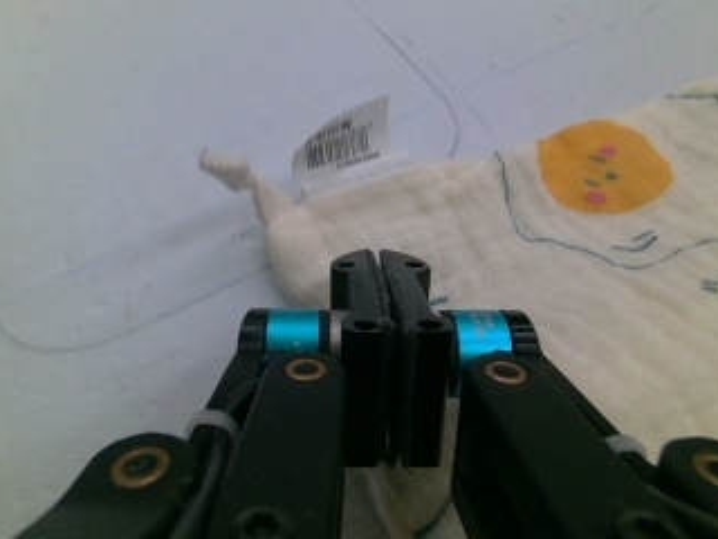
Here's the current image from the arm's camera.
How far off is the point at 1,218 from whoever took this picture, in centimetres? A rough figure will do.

13 cm

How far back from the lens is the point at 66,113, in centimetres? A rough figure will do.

15 cm

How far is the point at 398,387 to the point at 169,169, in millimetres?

100 mm

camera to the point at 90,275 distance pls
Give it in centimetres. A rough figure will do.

12 cm

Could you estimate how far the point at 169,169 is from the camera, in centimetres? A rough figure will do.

14 cm

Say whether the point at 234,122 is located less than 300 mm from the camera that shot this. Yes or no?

Yes

